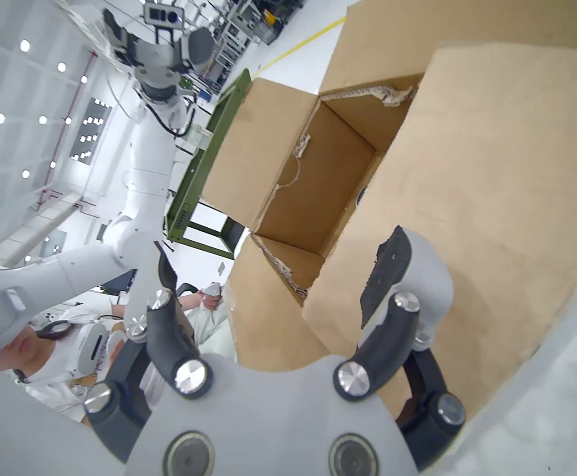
In camera coordinates, the surface at (356, 229) has a depth of 6.7 in.
The vector from the surface at (228, 105) to the surface at (492, 66) has a length of 31.7 in.
In this photo, of the surface at (108, 186) and the surface at (228, 105), the one closer to the camera is the surface at (228, 105).
The depth of the surface at (267, 299) is 9.9 in.
The surface at (459, 25) has a depth from the camera of 5.7 in.
